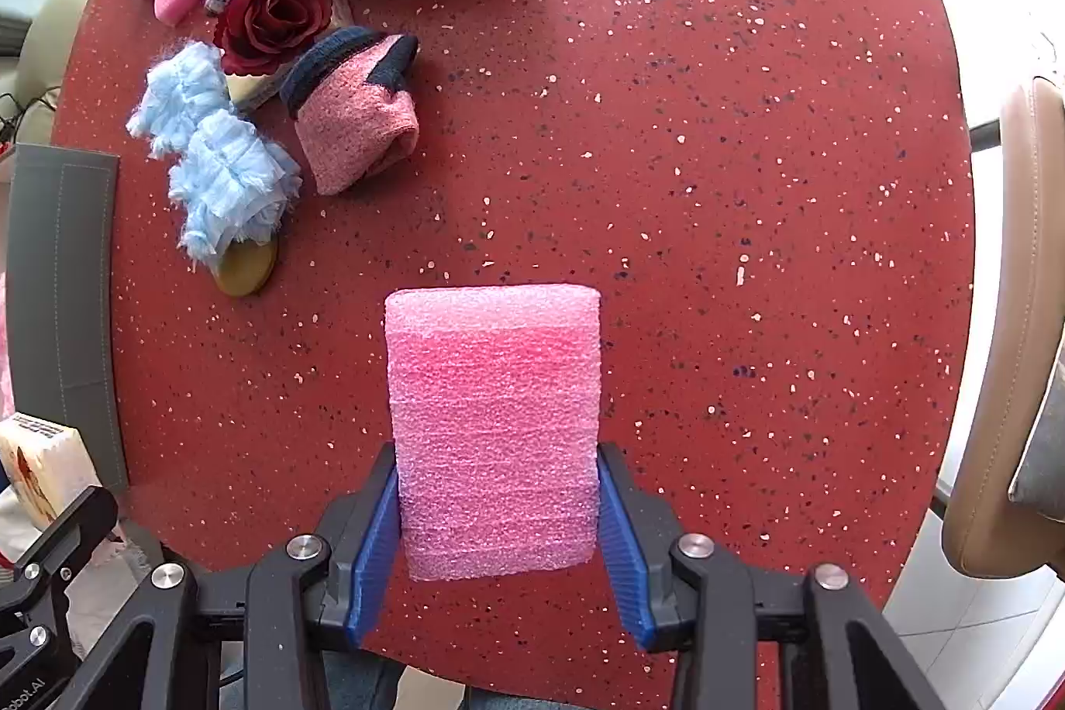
### Determine the physical width of the pink sponge @ 494,371. (in cm) A rough figure will do. Answer in a sentence.
The pink sponge @ 494,371 has a width of 4 centimeters.

### I'd like the distance from the camera to the pink sponge @ 494,371. (in cm) A rough figure will do. Answer in a sentence.
Along the camera's viewing axis, the pink sponge @ 494,371 is 10 centimeters out.

